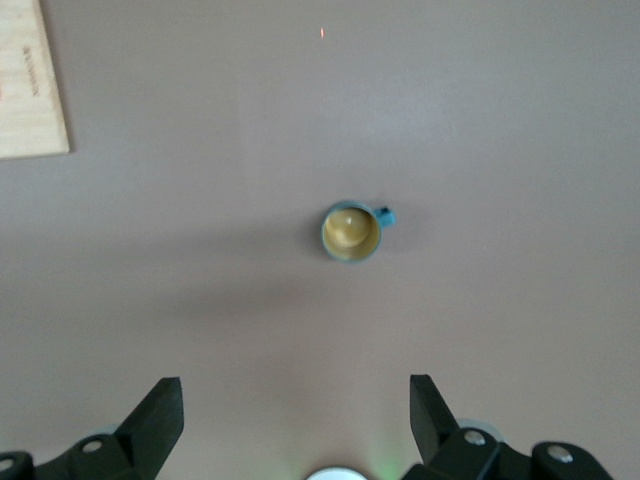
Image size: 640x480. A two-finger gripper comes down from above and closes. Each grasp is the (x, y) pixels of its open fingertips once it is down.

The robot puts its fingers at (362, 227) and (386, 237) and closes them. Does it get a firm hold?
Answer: Yes

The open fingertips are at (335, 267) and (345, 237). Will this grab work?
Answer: Yes

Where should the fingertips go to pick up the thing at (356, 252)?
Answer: [[359, 231], [386, 234]]

